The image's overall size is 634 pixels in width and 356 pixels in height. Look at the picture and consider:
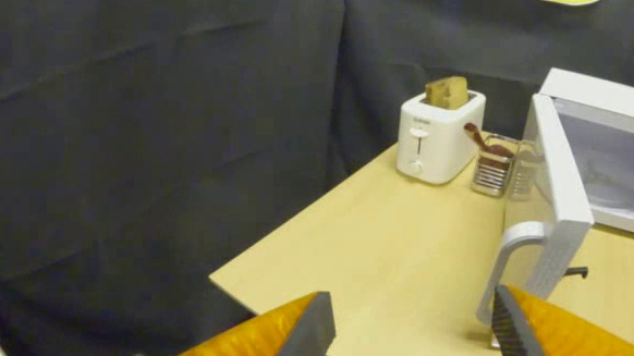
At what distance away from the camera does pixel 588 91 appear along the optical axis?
0.49 meters

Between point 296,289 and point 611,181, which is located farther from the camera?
point 611,181

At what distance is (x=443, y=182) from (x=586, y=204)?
0.48 m

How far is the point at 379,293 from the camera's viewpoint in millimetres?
472

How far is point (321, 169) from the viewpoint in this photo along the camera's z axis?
3.897 ft

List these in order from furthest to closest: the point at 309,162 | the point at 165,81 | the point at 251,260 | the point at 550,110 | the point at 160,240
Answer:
the point at 309,162, the point at 160,240, the point at 165,81, the point at 251,260, the point at 550,110

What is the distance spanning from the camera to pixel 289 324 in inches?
4.93

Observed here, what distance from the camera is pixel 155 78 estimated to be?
0.67 m

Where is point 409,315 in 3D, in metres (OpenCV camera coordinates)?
(0.113, 0.216, 0.431)

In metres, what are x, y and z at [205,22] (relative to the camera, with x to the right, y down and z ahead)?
(-0.281, -0.386, 0.700)

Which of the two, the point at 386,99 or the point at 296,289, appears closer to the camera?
the point at 296,289

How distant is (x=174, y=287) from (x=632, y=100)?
3.884 ft

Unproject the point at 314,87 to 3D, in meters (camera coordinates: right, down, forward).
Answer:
(-0.017, -0.311, 1.037)

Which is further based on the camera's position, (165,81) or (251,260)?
(165,81)

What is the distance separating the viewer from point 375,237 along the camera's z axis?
0.58 metres

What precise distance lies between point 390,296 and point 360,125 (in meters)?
0.82

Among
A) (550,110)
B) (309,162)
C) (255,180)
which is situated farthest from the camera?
(309,162)

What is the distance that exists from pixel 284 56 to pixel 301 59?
0.07 m

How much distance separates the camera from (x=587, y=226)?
0.686ft

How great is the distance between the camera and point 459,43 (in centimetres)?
89.5

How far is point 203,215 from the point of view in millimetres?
874

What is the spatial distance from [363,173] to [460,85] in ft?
1.03

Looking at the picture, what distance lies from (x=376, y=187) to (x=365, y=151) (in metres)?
0.53
